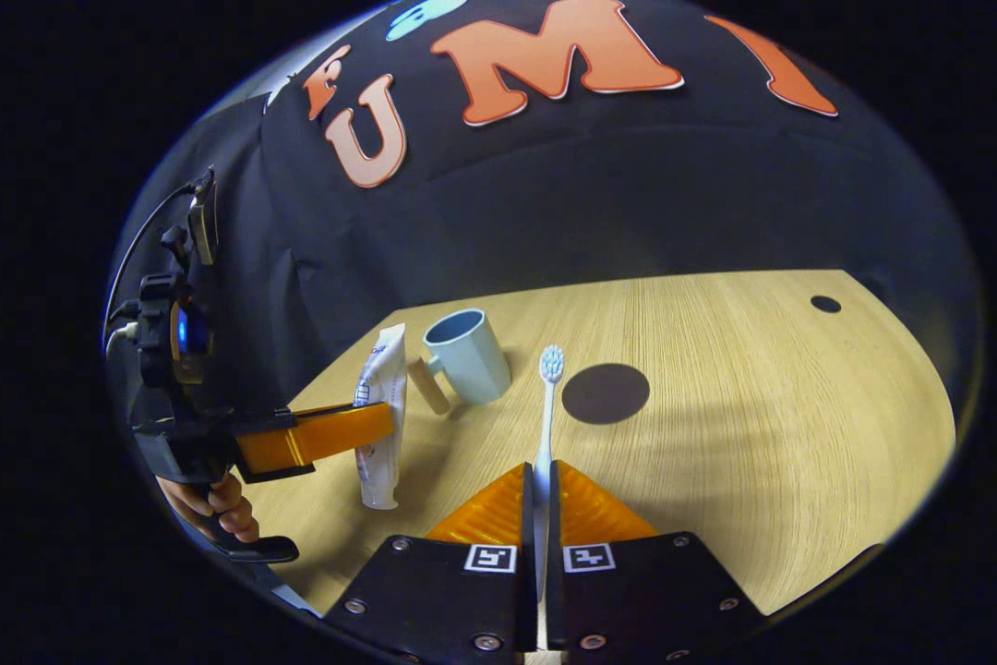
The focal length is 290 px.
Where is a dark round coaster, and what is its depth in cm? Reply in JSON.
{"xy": [606, 392], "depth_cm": 30.3}
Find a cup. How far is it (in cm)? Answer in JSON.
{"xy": [466, 356], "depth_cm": 29.8}
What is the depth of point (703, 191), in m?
0.343
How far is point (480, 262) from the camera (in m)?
0.596
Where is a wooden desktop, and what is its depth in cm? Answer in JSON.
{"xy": [774, 388], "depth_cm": 22.6}
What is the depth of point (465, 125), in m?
0.364
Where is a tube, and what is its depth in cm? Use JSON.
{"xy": [381, 476], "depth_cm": 19.1}
